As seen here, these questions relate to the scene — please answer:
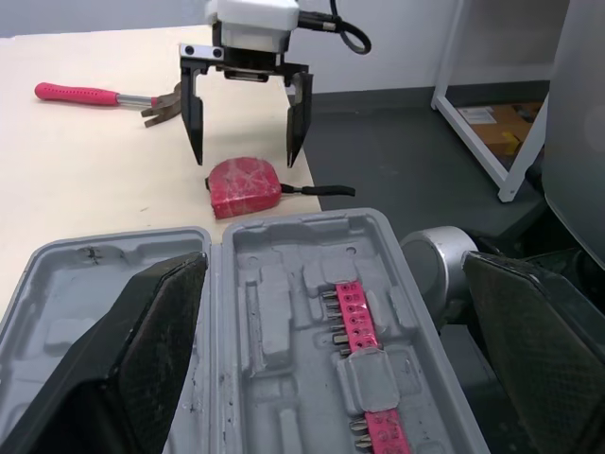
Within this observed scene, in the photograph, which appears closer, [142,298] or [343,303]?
[142,298]

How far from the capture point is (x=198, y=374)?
0.663ft

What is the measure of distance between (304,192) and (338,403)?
0.177m

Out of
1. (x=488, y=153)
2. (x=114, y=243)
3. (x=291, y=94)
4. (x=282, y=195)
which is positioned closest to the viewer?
(x=114, y=243)

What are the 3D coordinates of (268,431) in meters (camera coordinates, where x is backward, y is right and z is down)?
(-0.185, -0.018, 0.101)

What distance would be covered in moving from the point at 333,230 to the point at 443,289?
0.396 ft

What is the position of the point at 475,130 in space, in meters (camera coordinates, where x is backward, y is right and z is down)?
(-1.529, 0.712, -0.413)

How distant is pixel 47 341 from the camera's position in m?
0.216

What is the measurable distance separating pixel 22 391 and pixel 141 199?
16.8 cm

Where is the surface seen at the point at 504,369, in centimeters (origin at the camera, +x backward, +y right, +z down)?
(-8.2, 4.5, 3.1)

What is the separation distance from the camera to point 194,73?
266 millimetres

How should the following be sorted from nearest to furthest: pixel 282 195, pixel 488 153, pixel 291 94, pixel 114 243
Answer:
1. pixel 114 243
2. pixel 282 195
3. pixel 291 94
4. pixel 488 153

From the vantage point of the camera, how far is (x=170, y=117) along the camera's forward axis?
41.1 centimetres

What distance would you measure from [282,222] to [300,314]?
0.232 feet

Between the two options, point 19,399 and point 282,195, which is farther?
point 282,195

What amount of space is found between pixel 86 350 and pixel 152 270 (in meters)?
0.023

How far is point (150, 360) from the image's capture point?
0.213ft

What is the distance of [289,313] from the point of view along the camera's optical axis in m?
0.225

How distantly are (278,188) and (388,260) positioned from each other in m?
0.110

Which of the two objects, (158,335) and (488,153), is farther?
(488,153)

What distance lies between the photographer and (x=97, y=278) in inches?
10.10

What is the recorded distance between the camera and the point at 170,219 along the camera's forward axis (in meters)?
0.303

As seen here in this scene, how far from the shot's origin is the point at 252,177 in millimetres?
312
